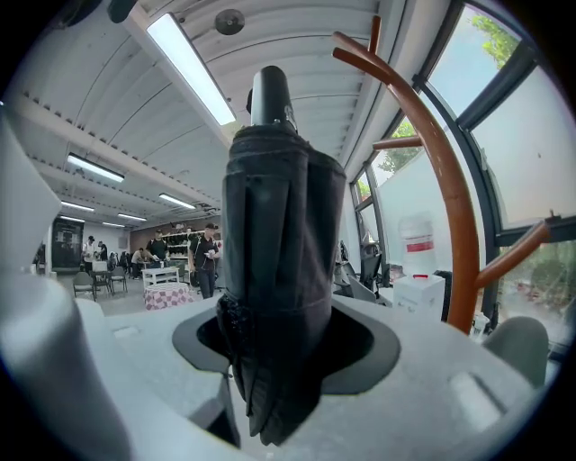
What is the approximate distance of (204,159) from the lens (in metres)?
2.187

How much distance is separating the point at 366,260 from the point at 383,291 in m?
0.717

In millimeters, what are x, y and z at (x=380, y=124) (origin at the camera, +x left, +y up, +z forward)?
(-1217, 1326, 1279)

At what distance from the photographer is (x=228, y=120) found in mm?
1151

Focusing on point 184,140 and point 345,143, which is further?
point 345,143

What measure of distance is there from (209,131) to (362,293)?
282.5cm

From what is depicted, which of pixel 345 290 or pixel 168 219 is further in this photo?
pixel 168 219

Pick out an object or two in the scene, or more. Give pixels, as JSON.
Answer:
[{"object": "umbrella", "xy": [281, 261]}, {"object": "curved stand", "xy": [451, 212]}]

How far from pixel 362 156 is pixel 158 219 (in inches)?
273.05

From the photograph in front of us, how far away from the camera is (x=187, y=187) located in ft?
10.167

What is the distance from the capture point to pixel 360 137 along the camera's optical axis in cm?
163.1

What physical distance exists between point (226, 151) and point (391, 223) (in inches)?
115.16

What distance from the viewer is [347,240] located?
116.63 inches

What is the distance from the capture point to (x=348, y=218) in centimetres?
298.8

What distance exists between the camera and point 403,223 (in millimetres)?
803

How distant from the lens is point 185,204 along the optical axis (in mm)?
3466

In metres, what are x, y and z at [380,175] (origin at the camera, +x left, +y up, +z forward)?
(-1.539, 0.860, 1.860)

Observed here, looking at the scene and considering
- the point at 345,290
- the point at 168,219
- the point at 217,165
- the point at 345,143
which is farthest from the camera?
the point at 168,219
